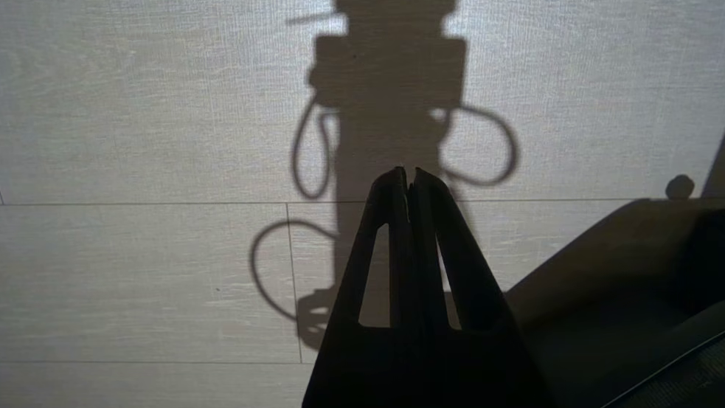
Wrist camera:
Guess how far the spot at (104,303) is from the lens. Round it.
52 cm.
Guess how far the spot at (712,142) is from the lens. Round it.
43 cm.
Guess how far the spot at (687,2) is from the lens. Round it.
39 cm.
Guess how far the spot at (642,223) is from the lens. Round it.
46 cm.
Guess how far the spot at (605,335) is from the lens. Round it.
44 cm.
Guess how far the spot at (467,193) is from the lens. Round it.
45 cm.
